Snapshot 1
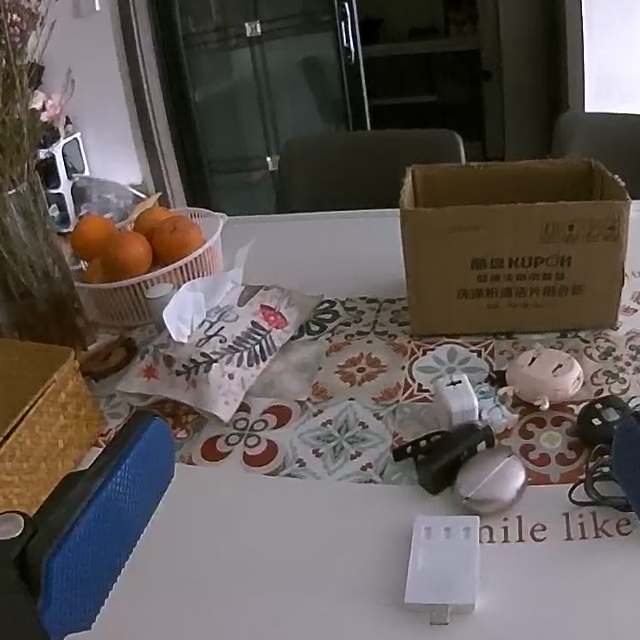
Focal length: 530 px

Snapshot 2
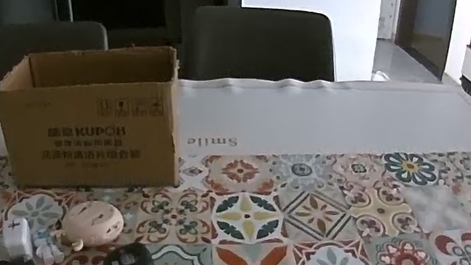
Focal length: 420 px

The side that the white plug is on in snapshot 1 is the right.
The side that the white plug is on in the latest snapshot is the left.
